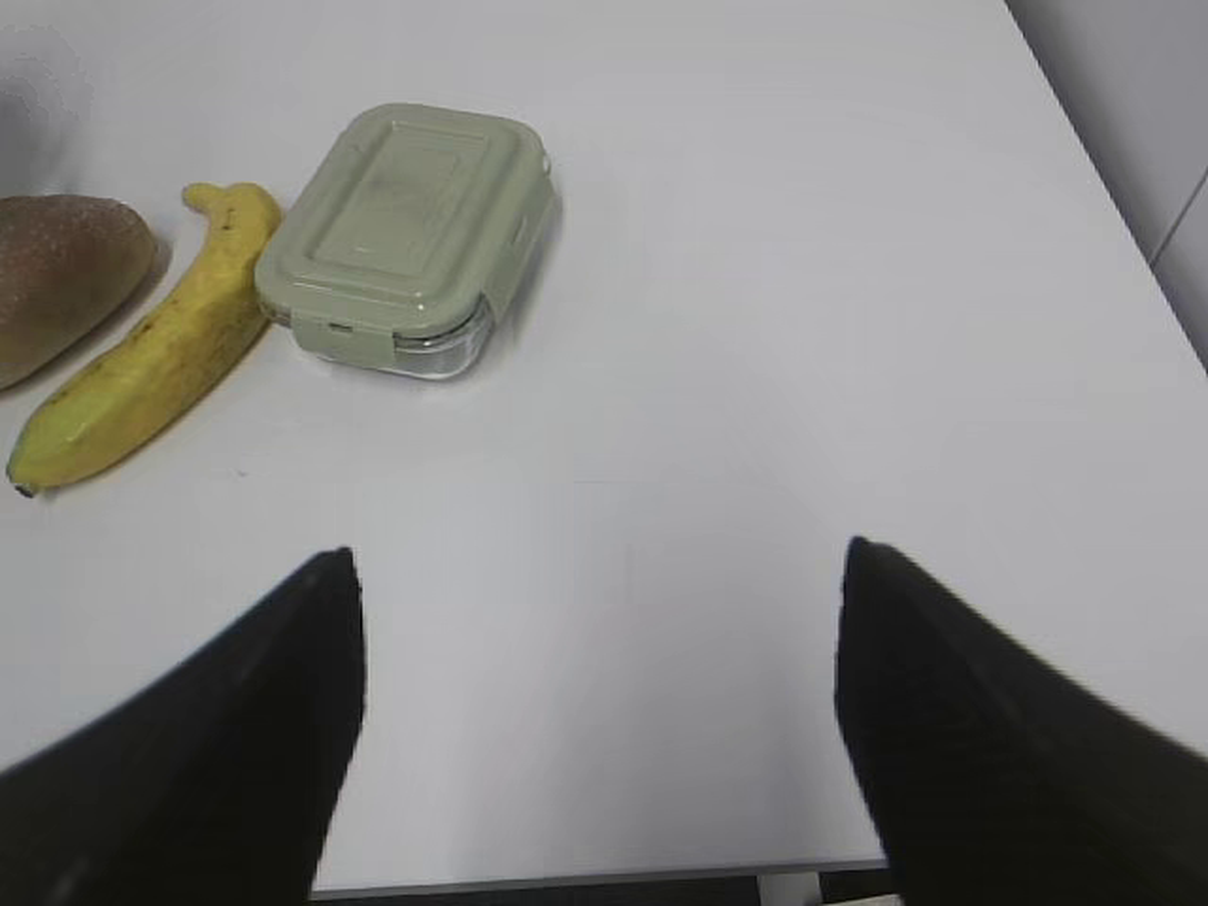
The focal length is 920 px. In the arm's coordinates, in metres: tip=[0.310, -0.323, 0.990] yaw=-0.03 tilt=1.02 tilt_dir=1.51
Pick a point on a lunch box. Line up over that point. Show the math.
Lunch box: pixel (406, 236)
Where the gripper would land: (551, 875)
Gap right in the picture: about -0.068 m
Gap up in the picture: about 0.244 m
Picture right, in the arm's axes = (cos(yaw), sin(yaw)) = (cos(-0.03), sin(-0.03)) = (1.000, -0.030)
Picture up, in the arm's axes = (-sin(yaw), cos(yaw)) = (0.030, 1.000)
Move = gap right * picture right + gap up * picture up = -0.068 * (1.000, -0.030) + 0.244 * (0.030, 1.000) = (-0.061, 0.246) m
Goal = tip + move = (0.310, -0.323) + (-0.061, 0.246) = (0.249, -0.077) m
Distance to move = sqrt((-0.061)^2 + 0.246^2) = 0.253 m
Lined up before the move (within 0.02 m)? 0.253 >= 0.02, so no
